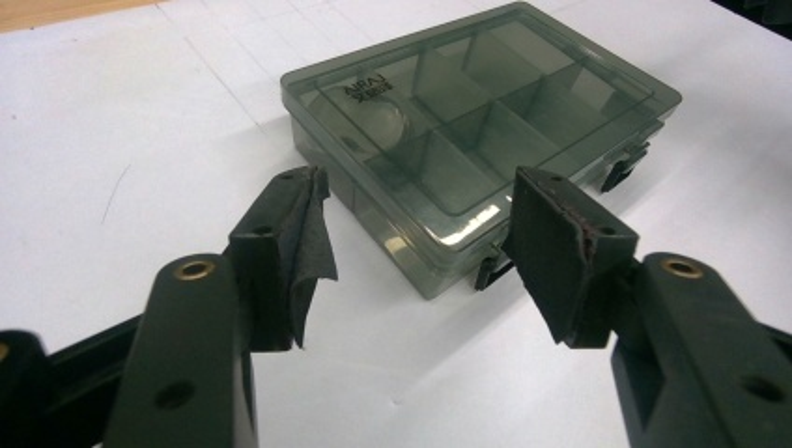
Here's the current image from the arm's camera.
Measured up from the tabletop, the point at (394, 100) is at 4.3 cm.
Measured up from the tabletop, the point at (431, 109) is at 4.1 cm.
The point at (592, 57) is 4.6 cm above the tabletop.
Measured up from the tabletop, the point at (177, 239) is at 0.0 cm.
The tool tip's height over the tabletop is 9.7 cm.
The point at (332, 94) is 4.5 cm above the tabletop.
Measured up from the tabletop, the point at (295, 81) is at 4.6 cm.
